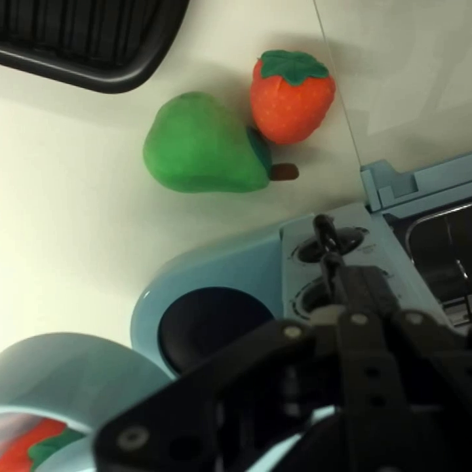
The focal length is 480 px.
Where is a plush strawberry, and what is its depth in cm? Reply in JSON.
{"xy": [292, 89], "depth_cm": 27.4}
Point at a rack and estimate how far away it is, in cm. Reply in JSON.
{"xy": [458, 240], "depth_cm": 32.8}
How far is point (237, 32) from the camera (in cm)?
30.9
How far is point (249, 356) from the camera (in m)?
0.11
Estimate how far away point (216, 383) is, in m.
0.10
